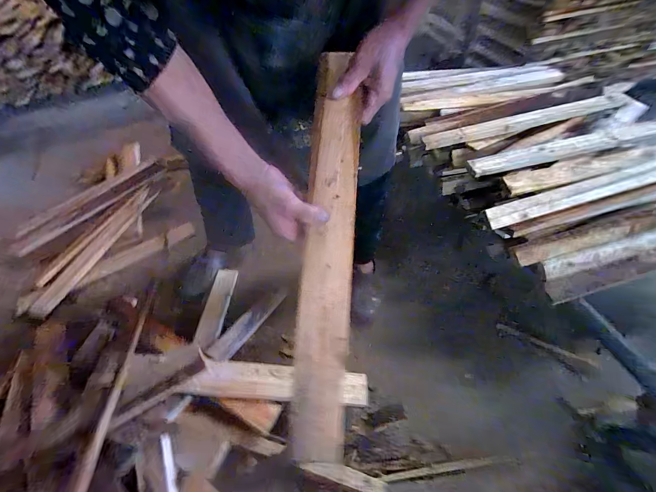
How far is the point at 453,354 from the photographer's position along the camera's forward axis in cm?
64.5

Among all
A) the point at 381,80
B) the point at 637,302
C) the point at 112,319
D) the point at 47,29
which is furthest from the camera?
the point at 47,29

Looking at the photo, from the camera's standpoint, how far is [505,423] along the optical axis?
0.515 meters

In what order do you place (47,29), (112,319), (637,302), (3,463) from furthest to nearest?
(47,29) → (112,319) → (637,302) → (3,463)

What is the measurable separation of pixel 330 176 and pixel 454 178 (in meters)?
0.424

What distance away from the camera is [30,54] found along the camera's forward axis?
118.1cm

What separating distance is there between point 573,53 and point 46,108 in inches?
78.43

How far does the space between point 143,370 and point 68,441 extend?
0.134m

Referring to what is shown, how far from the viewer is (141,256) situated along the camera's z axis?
0.890 metres

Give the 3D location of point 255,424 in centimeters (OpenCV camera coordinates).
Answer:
(-13.4, 33.0, 55.7)

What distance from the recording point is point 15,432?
1.664 ft

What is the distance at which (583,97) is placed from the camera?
68.2 cm

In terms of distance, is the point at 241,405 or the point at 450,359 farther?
the point at 450,359

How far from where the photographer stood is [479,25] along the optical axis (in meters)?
1.009

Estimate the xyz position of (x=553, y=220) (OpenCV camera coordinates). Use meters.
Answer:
(0.417, -0.047, 0.557)

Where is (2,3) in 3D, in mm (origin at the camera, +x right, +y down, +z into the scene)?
(-1143, -852, 1058)

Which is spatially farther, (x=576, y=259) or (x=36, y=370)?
(x=36, y=370)

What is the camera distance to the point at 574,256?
552mm

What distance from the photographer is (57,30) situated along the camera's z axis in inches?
46.35

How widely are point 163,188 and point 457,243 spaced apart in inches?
35.14

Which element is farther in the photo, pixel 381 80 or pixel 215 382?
pixel 215 382

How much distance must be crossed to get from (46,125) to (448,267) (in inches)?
69.06

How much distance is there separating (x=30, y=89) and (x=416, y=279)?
1753 millimetres
